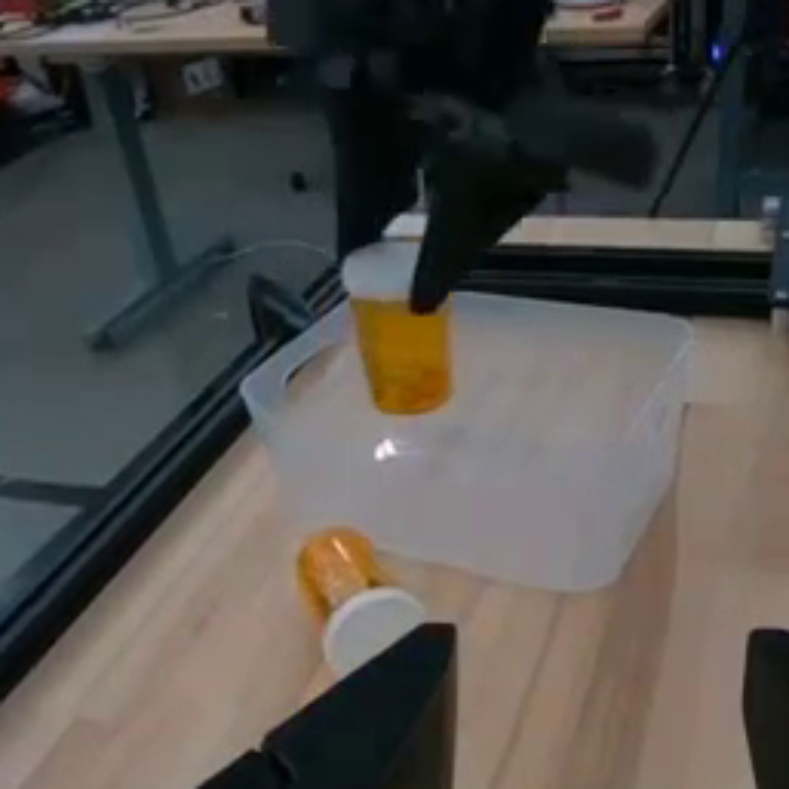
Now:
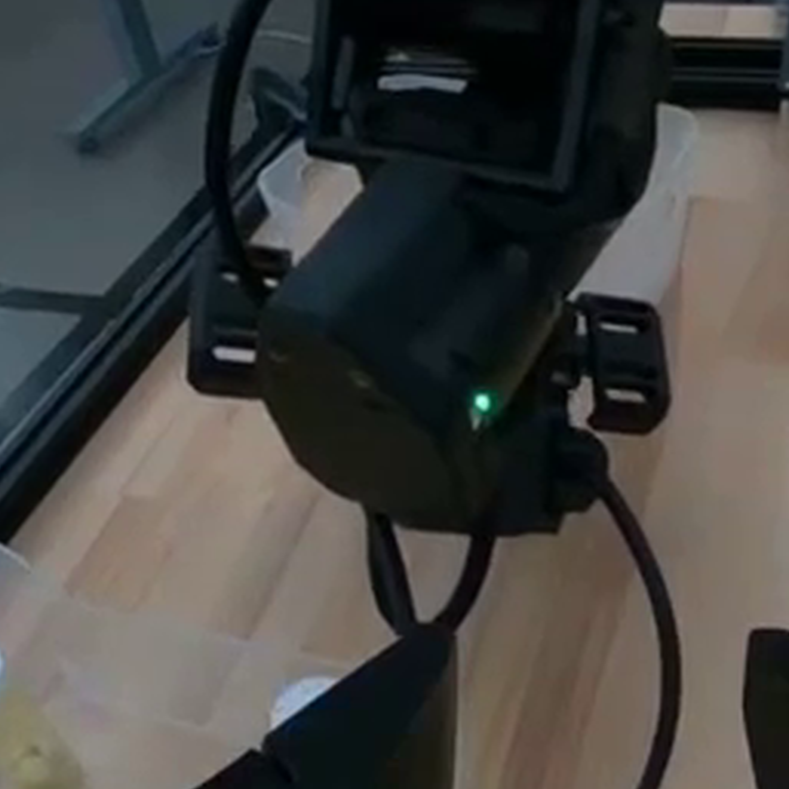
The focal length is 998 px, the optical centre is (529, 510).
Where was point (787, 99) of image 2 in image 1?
[778, 308]
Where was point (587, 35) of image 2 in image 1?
moved
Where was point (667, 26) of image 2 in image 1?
[659, 239]
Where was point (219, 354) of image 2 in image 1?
moved
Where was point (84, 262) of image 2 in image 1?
[87, 454]
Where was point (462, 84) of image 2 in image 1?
moved
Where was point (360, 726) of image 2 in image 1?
on the gripper
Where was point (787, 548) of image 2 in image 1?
out of view
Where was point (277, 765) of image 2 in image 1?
on the gripper
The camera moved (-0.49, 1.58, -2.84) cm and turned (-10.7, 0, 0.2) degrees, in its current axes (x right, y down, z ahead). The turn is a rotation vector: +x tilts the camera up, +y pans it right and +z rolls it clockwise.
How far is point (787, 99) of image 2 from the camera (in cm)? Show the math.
Same point in image 1: (778, 308)
Lens distortion: small
With the camera's turn undone = (778, 308) rotated by (10.7, 0, -0.2) degrees = (791, 103)
Shift in x = 791 − 787 = 4 px, too small to triangulate
Depth ≈ 64.5 cm
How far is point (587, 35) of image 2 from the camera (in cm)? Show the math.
Same point in image 1: it moved, so can't triangulate
Depth ≈ 21.5 cm
